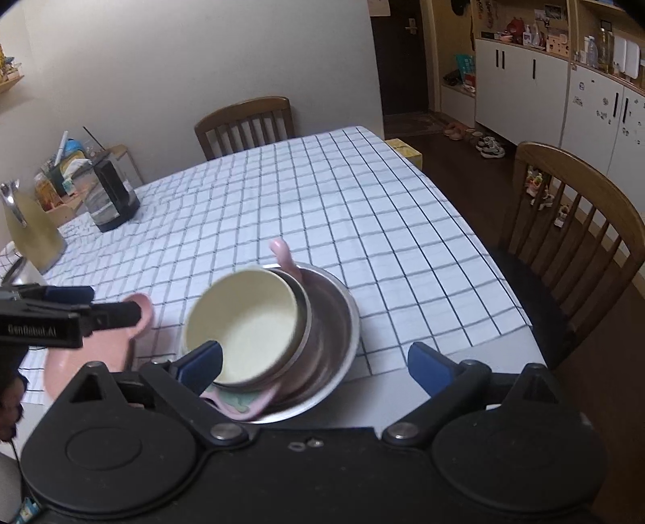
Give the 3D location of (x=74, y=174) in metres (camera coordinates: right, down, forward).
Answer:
(-0.594, -0.245, 0.524)

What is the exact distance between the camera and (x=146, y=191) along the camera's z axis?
2.456 feet

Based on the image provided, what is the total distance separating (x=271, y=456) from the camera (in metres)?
0.049

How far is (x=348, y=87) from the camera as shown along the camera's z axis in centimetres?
124.2

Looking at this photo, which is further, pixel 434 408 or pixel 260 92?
pixel 260 92

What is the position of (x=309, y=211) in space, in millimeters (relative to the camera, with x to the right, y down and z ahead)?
(-12, -110, 515)

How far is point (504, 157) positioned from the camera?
6.574 feet

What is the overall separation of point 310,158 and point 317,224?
27.0 cm

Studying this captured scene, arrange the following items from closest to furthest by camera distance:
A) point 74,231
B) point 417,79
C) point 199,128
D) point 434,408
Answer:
1. point 434,408
2. point 74,231
3. point 199,128
4. point 417,79

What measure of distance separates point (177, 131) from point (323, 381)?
4.703ft

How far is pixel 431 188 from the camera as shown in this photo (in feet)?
1.661

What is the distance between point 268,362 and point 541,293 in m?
0.795

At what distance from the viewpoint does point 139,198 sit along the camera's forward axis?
721 mm

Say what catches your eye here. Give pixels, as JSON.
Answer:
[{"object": "yellowish jug", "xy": [32, 234]}]

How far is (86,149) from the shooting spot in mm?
1047

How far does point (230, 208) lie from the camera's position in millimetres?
572

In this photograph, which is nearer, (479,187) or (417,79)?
(479,187)

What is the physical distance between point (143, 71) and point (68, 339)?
142.9cm
